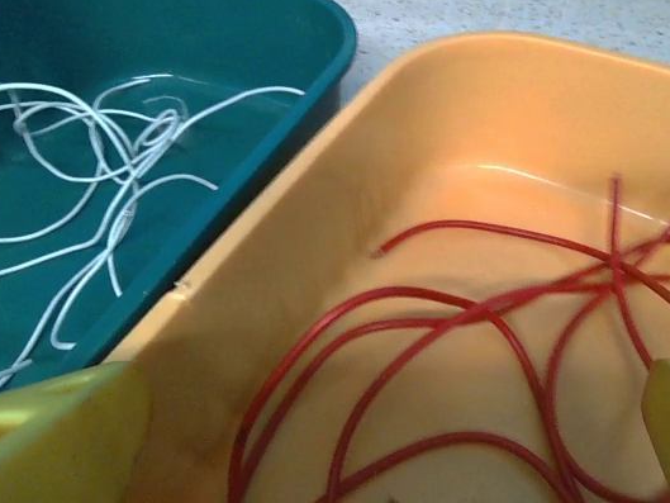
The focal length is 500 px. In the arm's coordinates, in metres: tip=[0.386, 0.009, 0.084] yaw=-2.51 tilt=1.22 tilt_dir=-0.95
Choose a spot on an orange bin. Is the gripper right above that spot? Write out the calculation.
Orange bin: at (488, 85)
Where the gripper would land: (384, 487)
Offset right in the picture ≈ 0.040 m
Offset up in the picture ≈ 0.134 m
Picture right, in the arm's axes = (cos(yaw), sin(yaw)) = (cos(-2.51), sin(-2.51)) = (-0.807, -0.590)
Picture up, in the arm's axes = (-sin(yaw), cos(yaw)) = (0.590, -0.807)
Move = offset right × picture right + offset up × picture up = 0.040 × (-0.807, -0.590) + 0.134 × (0.590, -0.807) = (0.047, -0.132) m
Target = tip + move = (0.386, 0.009) + (0.047, -0.132) = (0.433, -0.123) m
Length of the move = √(0.047² + (-0.132)²) = 0.140 m
Lined up (within 0.02 m)? 0.140 ≥ 0.02, so no
